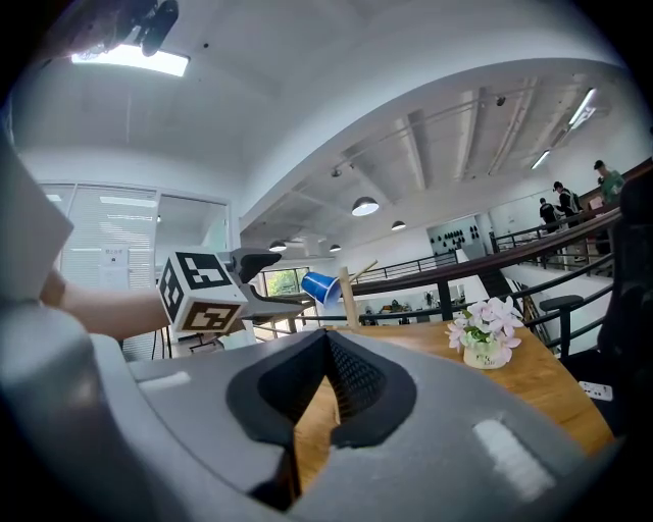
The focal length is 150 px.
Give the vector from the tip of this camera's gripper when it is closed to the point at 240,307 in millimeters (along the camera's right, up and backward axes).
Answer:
(-88, -5, -44)

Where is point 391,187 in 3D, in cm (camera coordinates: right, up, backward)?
(222.3, 233.8, -487.5)

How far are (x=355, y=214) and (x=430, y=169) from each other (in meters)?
3.670

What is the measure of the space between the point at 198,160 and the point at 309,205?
350.7 centimetres

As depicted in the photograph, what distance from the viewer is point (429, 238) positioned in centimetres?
563.8

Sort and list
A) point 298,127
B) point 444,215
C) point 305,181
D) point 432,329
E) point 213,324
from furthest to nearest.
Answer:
point 444,215
point 305,181
point 298,127
point 432,329
point 213,324

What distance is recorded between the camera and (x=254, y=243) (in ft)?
15.852

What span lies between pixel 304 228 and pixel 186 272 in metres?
6.128

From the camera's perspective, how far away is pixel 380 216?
21.235 ft

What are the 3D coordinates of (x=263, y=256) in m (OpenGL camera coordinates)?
(-0.112, -0.004, -0.259)

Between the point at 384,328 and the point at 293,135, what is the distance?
6.225 ft

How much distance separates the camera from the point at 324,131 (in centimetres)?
110.9

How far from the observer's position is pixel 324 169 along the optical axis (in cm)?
334.2

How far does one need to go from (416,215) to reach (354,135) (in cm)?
578.0

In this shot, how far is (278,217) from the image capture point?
5.058 m

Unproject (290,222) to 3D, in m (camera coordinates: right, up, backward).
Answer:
(-1.372, 1.170, -5.548)

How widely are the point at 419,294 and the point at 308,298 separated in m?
6.311

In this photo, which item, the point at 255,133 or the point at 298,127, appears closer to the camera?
the point at 298,127

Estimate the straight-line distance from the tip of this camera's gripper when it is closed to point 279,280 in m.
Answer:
6.796

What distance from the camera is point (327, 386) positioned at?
1.204 feet

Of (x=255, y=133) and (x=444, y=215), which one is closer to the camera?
(x=255, y=133)

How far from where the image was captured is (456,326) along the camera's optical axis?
0.991 ft

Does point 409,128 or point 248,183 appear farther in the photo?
point 409,128

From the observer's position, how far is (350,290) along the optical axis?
294 mm

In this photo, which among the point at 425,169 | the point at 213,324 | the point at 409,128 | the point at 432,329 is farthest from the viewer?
the point at 425,169

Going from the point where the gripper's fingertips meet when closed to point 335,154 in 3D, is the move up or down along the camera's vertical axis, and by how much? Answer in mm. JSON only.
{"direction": "up", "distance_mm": 961}

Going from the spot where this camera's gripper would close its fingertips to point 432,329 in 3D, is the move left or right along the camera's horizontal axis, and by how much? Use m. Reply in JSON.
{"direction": "right", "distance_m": 0.451}
